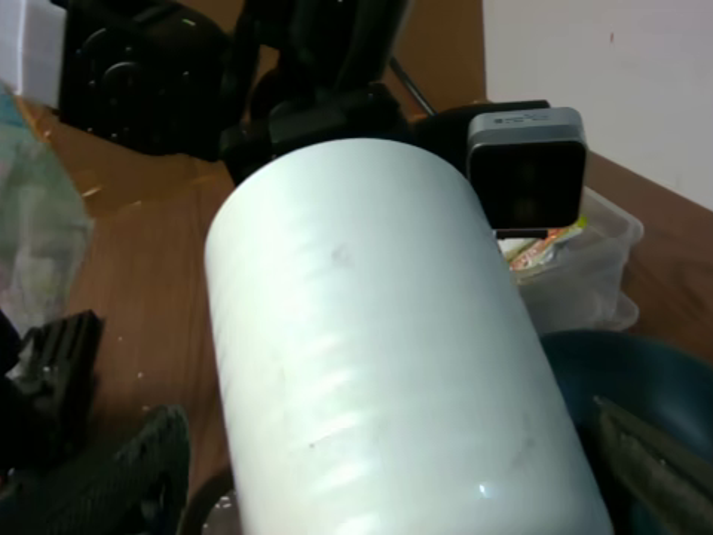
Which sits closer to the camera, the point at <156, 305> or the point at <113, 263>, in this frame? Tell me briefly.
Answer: The point at <156, 305> is closer.
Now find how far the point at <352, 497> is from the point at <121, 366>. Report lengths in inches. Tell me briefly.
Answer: My estimate is 22.3 inches.
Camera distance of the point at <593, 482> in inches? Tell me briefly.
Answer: Estimated at 3.0 inches.
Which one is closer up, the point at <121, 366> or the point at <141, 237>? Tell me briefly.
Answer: The point at <121, 366> sits closer.
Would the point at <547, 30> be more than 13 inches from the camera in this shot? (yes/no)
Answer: Yes.
